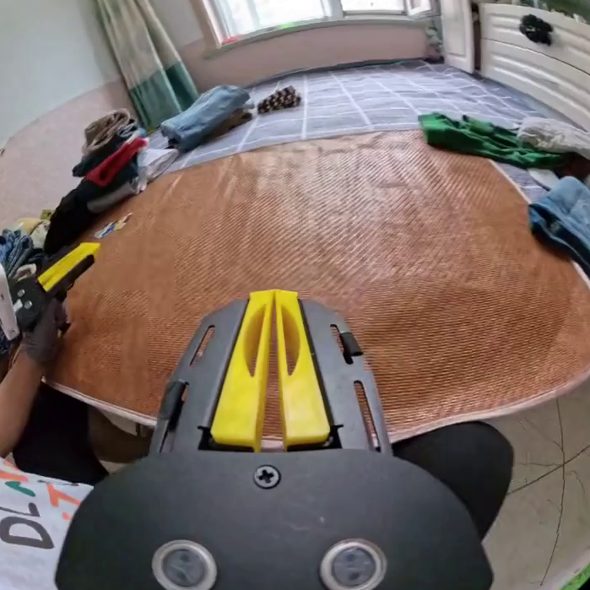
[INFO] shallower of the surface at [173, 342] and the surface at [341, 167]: the surface at [173, 342]
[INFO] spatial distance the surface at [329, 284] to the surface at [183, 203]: 0.505 meters
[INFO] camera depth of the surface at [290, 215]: 0.455 meters
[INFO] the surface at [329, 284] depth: 0.346 meters
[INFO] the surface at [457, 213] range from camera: 0.378 meters
